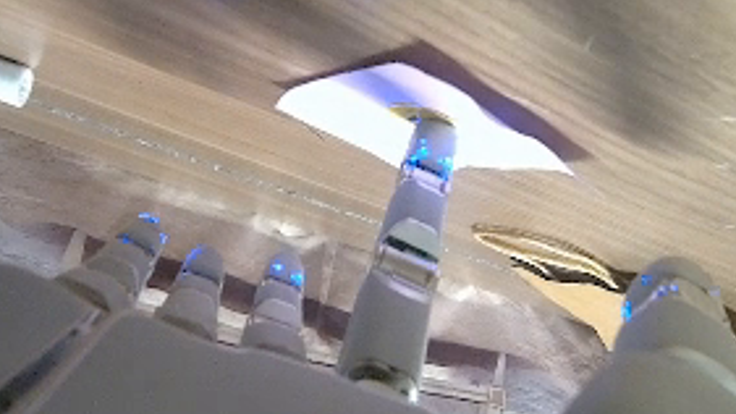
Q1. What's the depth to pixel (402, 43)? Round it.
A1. 5 inches

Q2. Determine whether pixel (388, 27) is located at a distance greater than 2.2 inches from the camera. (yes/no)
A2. yes

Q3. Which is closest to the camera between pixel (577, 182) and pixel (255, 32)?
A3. pixel (255, 32)

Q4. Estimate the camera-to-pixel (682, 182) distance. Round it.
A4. 7 inches

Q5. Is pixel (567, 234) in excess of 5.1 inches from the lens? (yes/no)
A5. yes

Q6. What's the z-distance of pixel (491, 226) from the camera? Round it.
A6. 13 inches

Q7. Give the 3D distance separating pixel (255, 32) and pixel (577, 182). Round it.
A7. 5 inches

